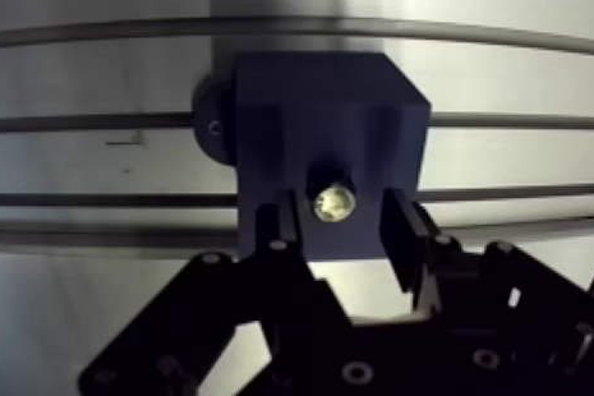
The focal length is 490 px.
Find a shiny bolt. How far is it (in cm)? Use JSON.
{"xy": [332, 202], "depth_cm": 18.0}
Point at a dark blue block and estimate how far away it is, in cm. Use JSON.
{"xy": [328, 120], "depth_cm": 17.5}
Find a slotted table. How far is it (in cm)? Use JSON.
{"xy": [35, 69], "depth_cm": 23.7}
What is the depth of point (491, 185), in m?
0.278
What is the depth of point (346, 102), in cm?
17.5
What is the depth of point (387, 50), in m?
0.238
